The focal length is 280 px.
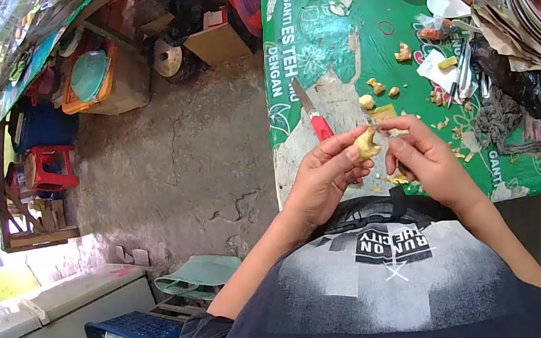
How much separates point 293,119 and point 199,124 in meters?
1.123

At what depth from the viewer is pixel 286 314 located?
213 millimetres

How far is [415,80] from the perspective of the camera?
46.7cm

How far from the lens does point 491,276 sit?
0.168m

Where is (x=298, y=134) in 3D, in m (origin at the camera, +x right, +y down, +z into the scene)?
(0.054, -0.066, 0.539)

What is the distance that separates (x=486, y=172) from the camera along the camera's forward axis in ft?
1.380

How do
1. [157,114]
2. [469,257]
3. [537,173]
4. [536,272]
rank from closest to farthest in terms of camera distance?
1. [469,257]
2. [536,272]
3. [537,173]
4. [157,114]

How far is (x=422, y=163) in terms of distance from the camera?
0.297m

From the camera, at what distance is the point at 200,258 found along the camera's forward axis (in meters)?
1.548

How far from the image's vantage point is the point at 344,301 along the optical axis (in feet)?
0.690

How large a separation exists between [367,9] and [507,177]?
1.486 feet

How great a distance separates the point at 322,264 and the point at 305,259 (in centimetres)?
1.7

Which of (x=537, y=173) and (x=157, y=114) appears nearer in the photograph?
(x=537, y=173)

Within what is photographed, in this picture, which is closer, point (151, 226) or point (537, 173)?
point (537, 173)

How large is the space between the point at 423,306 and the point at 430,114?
0.393 metres

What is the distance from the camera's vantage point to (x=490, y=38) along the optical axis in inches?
12.54

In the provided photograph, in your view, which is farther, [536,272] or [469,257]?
[536,272]

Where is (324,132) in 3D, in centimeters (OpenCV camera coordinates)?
(9.8, -6.6, 50.2)

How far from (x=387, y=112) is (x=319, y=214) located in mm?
257

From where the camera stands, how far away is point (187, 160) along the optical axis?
1586 mm

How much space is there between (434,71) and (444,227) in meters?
0.352

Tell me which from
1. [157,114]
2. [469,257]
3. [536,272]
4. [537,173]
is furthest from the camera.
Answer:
[157,114]

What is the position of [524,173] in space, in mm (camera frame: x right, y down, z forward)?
(493, 11, 387)
